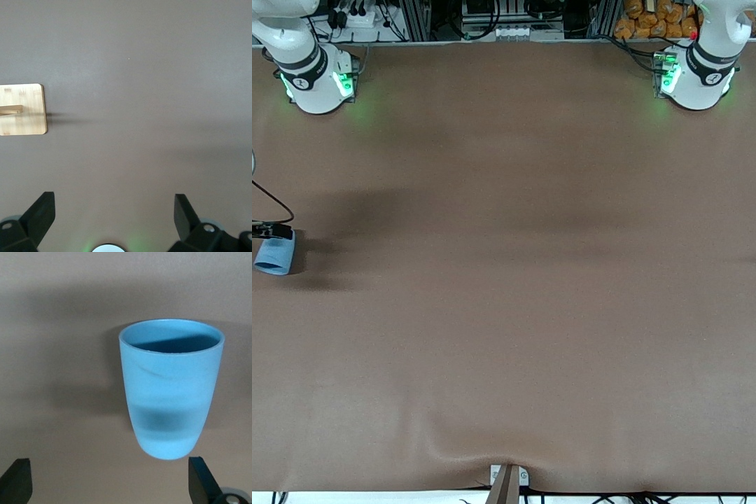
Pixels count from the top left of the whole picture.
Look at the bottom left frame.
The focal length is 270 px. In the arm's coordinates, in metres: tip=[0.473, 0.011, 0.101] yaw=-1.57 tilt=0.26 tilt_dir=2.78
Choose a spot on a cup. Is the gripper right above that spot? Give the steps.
Cup: pixel (171, 389)
Spot straight below the gripper: (126, 387)
Offset right in the image ≈ 0.038 m
Offset up in the image ≈ 0.031 m
Image right, in the arm's axes = (cos(yaw), sin(yaw)) = (cos(-1.57), sin(-1.57)) = (0.001, -1.000)
Image up, in the arm's axes = (-sin(yaw), cos(yaw)) = (1.000, 0.001)
Move = offset right · image right + offset up · image up = 0.038 · (0.001, -1.000) + 0.031 · (1.000, 0.001) = (0.031, -0.038) m
New position = tip + move = (0.473, 0.011) + (0.031, -0.038) = (0.504, -0.027) m
Distance to move = √(0.031² + (-0.038)²) = 0.049 m
Lined up (within 0.02 m)? 0.049 ≥ 0.02, so no
